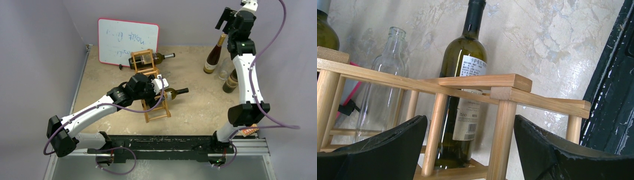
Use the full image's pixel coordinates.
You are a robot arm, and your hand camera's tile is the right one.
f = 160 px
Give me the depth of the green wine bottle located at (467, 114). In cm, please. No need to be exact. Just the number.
23

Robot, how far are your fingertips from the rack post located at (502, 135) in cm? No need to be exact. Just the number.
5

